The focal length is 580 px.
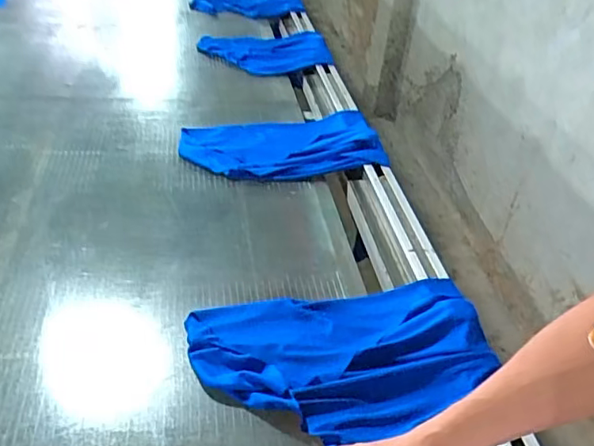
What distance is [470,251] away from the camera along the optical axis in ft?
7.09

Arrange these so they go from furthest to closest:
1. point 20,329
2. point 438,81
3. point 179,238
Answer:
point 438,81 → point 179,238 → point 20,329

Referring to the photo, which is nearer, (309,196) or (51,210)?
(51,210)

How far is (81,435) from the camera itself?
2.105 ft

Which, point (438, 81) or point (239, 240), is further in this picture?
point (438, 81)

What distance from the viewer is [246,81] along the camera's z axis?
1.39 metres

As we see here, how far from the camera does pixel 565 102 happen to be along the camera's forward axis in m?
1.67

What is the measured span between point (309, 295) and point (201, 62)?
83.5 cm

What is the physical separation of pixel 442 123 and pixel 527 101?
1.783ft

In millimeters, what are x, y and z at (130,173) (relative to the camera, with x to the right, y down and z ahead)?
(-305, -90, 1059)

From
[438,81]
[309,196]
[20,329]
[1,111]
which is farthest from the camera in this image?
[438,81]

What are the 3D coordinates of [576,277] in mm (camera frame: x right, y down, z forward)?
(796, 155, 1623)

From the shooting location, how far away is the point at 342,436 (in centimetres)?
67.1

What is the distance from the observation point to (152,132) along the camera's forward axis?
117.0 cm

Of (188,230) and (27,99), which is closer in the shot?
(188,230)

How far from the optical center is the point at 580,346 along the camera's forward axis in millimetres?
472

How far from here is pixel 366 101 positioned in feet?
9.51

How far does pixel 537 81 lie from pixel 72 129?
139.1 centimetres

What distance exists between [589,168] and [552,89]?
300 mm

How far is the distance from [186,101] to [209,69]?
179mm

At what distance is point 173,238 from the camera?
3.045ft

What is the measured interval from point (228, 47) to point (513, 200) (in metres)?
1.08

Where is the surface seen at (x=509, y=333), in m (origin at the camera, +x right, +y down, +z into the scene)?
(0.694, 0.362, 1.867)
